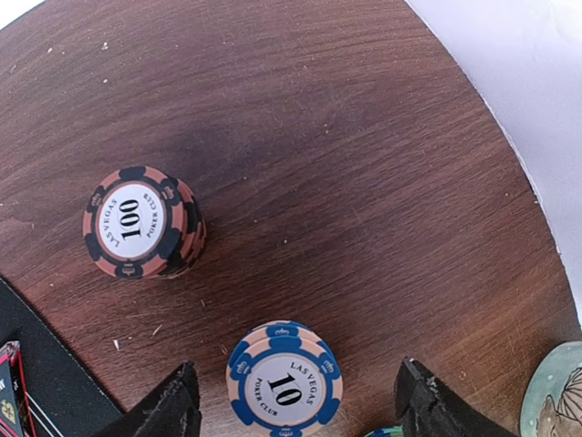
whats the distance to the blue marker disc near (285, 386) from the gripper fingers
Reply in plain English.
About 0.006m straight-line.
